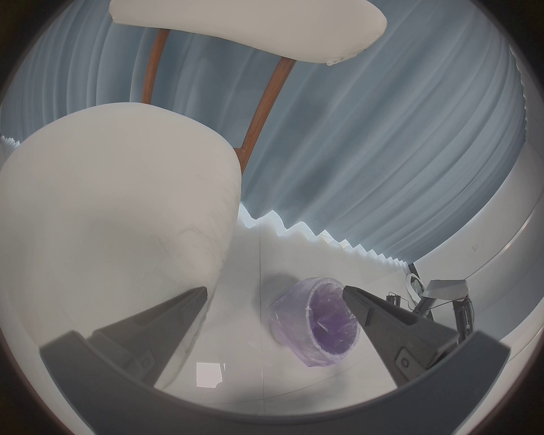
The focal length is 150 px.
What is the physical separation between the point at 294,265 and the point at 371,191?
0.522 m

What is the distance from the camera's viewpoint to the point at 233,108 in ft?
1.333

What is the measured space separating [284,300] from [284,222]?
1.480ft

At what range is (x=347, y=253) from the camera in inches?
39.28

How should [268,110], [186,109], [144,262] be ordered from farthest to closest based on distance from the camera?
[186,109], [268,110], [144,262]

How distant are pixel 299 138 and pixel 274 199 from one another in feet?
0.990

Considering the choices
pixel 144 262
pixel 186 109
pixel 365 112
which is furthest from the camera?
pixel 365 112

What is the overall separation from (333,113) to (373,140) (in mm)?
187

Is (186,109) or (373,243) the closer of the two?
(186,109)

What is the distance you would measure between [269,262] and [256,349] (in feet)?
1.184

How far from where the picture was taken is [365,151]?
449mm

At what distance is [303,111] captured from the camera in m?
0.401

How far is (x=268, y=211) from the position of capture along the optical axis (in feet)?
2.507

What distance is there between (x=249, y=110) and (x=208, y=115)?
13.1 cm

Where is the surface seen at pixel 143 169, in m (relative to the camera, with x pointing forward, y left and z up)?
(0.120, 0.135, 0.051)

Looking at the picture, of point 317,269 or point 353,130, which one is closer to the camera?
point 353,130

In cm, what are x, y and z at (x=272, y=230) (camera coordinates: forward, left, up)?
(78.3, -0.3, -6.8)

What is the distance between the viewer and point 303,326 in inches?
12.05

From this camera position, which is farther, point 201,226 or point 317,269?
point 317,269

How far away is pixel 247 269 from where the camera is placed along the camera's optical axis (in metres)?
0.580

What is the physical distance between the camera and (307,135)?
1.383ft

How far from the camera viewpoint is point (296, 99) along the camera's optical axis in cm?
39.8

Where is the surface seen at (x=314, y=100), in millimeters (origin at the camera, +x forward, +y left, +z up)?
(365, -131, 361)
